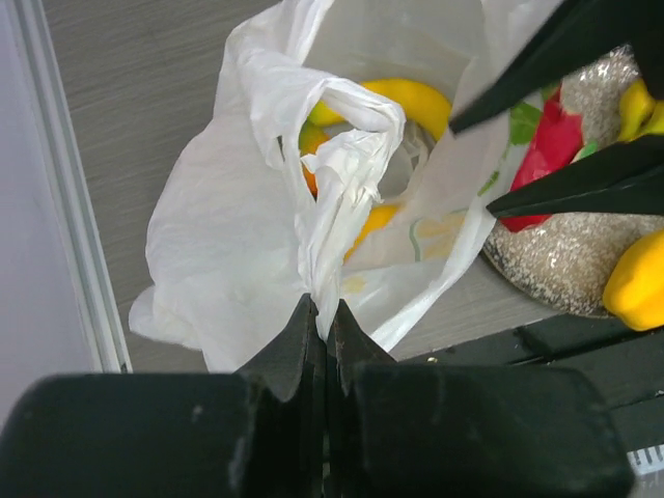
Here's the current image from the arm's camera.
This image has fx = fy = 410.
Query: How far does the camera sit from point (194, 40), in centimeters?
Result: 45.0 cm
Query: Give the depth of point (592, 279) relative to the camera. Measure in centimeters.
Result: 40.1 cm
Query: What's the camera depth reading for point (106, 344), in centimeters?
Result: 44.9 cm
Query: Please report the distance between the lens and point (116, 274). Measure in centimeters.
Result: 43.9 cm
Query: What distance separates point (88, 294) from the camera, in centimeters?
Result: 46.1 cm
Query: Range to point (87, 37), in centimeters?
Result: 45.8 cm
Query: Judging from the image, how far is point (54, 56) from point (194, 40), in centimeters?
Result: 16.6 cm
